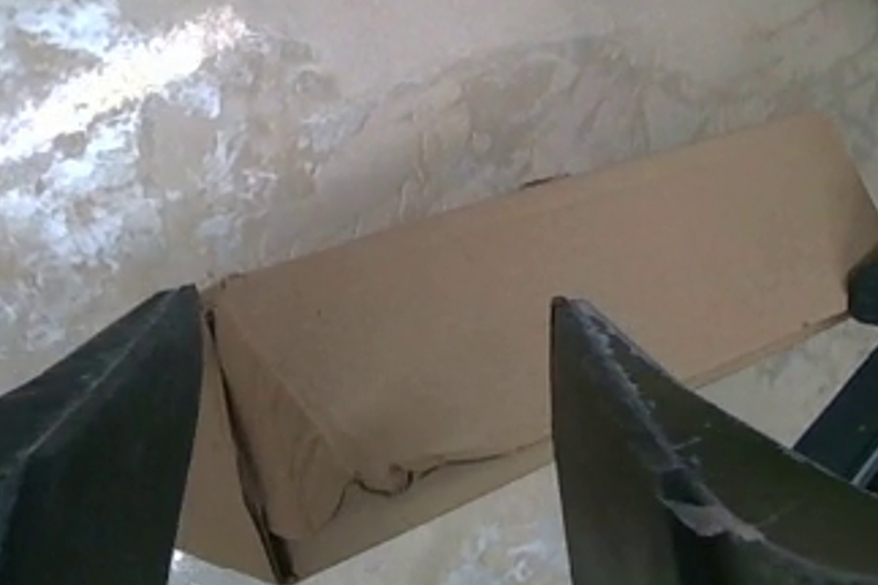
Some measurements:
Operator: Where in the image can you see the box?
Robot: (631, 270)
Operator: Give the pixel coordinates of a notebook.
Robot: Not in frame.
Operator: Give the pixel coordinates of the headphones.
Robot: Not in frame.
